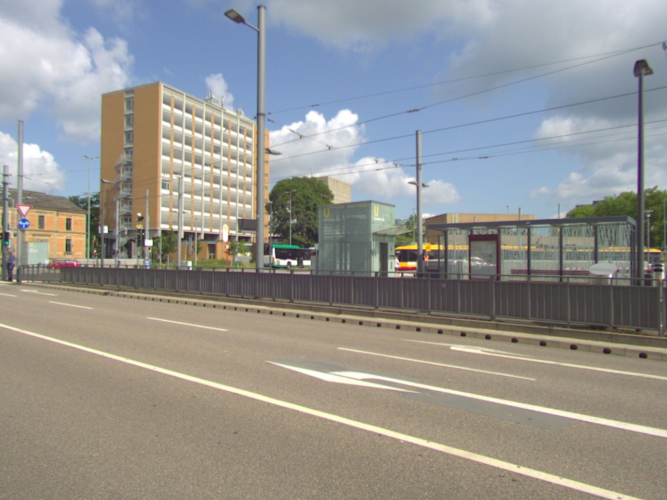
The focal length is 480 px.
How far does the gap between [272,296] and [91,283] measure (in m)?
11.4

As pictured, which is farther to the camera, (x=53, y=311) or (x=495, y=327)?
(x=53, y=311)

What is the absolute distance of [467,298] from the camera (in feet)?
34.1

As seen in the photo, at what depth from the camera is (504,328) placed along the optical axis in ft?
32.2

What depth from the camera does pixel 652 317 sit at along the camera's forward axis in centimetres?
843

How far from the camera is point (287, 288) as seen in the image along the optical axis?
539 inches

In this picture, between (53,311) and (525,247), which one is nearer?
(53,311)

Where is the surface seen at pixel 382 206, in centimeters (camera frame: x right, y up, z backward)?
(264, 233, -2659)

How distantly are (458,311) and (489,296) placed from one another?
0.77 m

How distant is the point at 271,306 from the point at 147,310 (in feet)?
11.7

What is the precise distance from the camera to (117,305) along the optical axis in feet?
48.6

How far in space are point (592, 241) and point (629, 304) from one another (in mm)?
11199

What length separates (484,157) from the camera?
63.5 ft

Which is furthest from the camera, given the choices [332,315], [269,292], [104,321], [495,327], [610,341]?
[269,292]

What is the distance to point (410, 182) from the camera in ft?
73.5

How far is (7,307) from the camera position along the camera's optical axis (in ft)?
44.0

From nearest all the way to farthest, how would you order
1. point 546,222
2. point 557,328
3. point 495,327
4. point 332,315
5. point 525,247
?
1. point 557,328
2. point 495,327
3. point 332,315
4. point 546,222
5. point 525,247

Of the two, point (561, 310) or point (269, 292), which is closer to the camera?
point (561, 310)

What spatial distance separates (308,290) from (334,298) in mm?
878

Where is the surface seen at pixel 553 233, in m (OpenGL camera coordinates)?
(8.72, 0.64, -19.56)

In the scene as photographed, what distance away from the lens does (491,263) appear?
20788 mm

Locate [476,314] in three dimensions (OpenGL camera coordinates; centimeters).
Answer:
(300, -131, -1029)

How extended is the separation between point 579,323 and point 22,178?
2932cm
